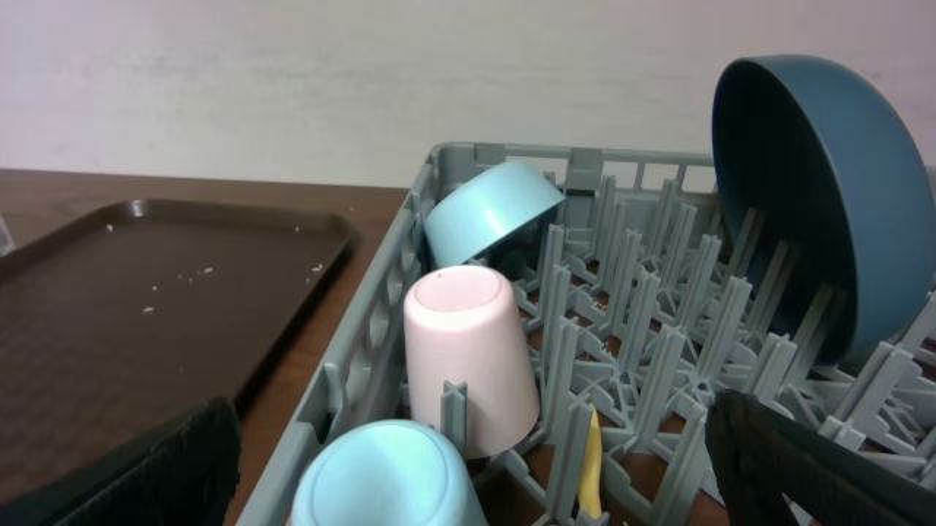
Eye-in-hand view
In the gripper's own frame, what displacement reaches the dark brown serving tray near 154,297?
Left: 10.5 inches; down: 4.9 inches; forward: 11.0 inches.

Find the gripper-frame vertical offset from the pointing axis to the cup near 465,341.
Down: 2.2 inches.

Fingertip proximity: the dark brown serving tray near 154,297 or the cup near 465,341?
The cup.

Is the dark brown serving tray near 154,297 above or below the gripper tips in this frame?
Above.

